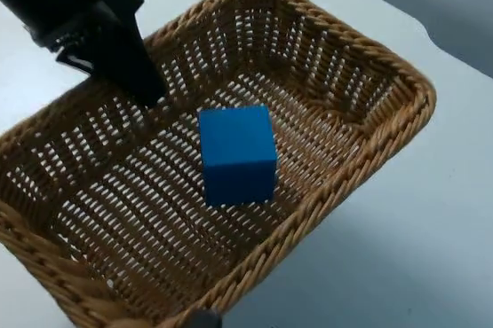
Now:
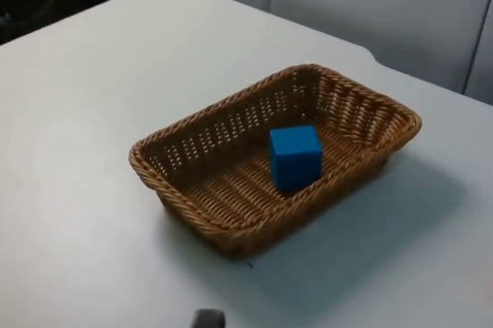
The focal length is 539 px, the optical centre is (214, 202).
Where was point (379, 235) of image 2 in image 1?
[438, 308]
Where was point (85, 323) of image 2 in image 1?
out of view
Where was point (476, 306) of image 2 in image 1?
out of view
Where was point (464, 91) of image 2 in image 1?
out of view
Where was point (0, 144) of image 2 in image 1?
out of view
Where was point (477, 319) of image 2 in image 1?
out of view
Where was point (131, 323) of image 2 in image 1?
out of view
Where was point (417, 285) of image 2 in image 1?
out of view
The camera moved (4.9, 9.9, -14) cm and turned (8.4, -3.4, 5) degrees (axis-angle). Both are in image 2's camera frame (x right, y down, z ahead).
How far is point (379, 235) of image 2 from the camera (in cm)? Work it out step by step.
Same point in image 1: (438, 308)
Lens distortion: small
With the camera's turn undone = (438, 308) rotated by (-8.4, 3.4, -5) degrees = (499, 374)
Disparity in y = 374 - 235 = 139 px
Pixels from centre = 374 - 202 = 172 px
Depth = (focal length · move down - pixels from centre · move ahead) / disparity = (539 · 9.9 - 172 · (-14)) / 139 = (5336.1 - (-2408)) / 139 = 7744.1 / 139 = 55.7 cm
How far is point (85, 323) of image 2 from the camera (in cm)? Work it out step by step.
Same point in image 1: out of view, so can't triangulate
Estimated depth ≈ 50.5 cm
